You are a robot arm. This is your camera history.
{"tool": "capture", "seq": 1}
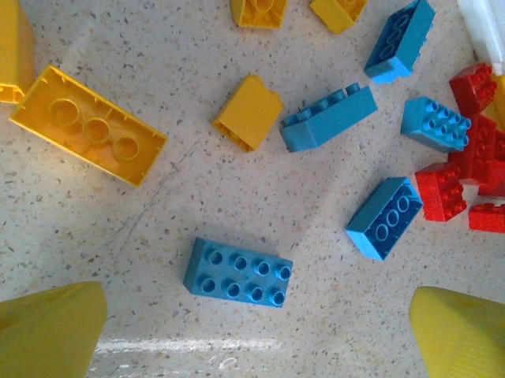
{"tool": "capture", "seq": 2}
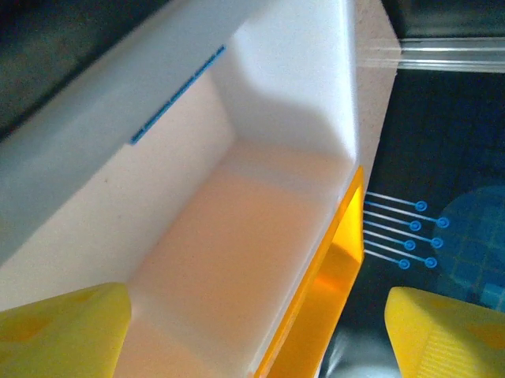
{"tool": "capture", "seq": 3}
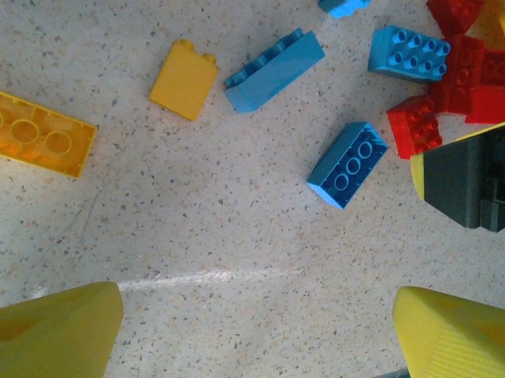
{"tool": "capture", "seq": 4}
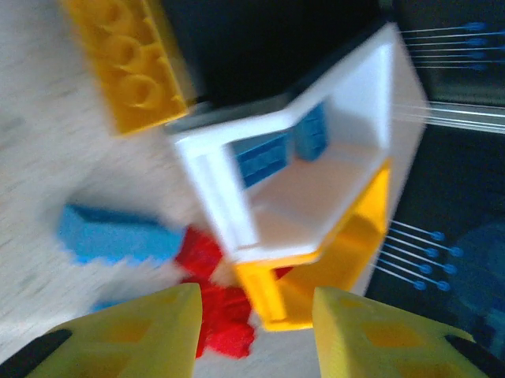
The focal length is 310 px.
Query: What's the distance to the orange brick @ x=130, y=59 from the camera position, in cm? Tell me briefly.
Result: Close to 12.6 cm.
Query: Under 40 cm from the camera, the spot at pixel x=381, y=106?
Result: Yes.
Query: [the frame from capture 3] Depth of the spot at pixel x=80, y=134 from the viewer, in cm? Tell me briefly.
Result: Close to 17.0 cm.
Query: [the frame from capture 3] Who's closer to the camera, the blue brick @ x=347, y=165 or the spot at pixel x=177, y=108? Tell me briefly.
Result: The spot at pixel x=177, y=108, it seems.
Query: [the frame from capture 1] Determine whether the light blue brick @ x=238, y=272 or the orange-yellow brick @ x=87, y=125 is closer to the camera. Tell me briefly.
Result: It's the orange-yellow brick.
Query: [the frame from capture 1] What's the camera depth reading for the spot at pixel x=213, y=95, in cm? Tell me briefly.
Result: Looks like 20.0 cm.
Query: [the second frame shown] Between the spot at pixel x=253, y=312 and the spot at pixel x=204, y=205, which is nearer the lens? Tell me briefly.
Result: Closer: the spot at pixel x=253, y=312
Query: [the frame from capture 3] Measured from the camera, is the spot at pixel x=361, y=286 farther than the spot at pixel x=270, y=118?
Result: Yes.
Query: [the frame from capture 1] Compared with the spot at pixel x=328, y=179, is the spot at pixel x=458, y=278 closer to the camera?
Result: No.
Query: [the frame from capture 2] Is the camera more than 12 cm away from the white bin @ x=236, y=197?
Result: Yes.
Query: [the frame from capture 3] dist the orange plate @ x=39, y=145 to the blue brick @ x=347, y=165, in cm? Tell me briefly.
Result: Somewhere around 20.1 cm.
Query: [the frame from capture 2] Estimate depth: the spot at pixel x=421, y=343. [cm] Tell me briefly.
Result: The camera is 7.4 cm from the spot at pixel x=421, y=343.
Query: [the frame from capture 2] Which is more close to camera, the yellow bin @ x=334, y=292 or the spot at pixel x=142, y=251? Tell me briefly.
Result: The spot at pixel x=142, y=251, I think.
